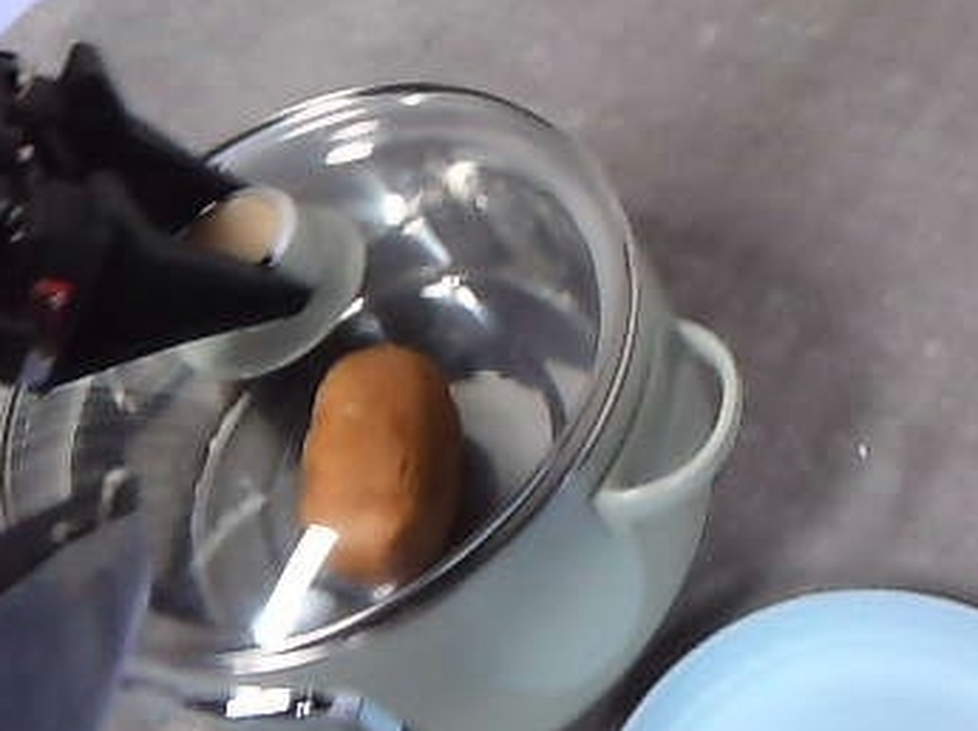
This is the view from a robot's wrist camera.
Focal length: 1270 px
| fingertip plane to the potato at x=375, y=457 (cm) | 29.1 |
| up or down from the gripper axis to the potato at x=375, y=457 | down |
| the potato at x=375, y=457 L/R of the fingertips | left |
